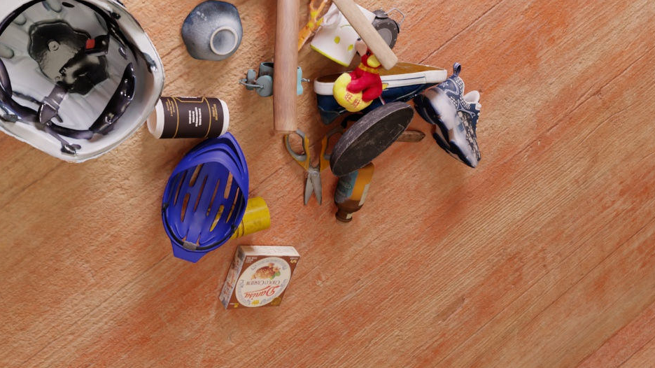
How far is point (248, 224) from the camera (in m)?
1.240
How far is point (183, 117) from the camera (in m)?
1.077
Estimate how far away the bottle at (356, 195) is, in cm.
140.7
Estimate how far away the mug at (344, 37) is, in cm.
117.3
